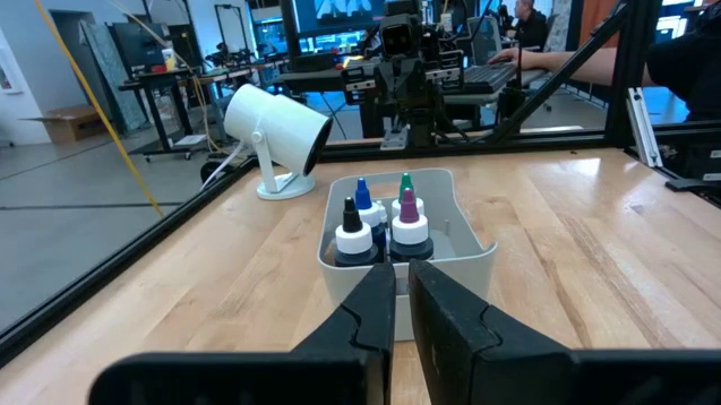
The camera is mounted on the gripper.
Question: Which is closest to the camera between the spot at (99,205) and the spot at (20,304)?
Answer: spot at (20,304)

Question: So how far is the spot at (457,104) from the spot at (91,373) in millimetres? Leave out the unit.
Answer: 953

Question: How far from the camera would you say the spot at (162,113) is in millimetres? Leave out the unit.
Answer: 4193

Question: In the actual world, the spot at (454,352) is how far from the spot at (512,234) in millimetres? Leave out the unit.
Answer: 420

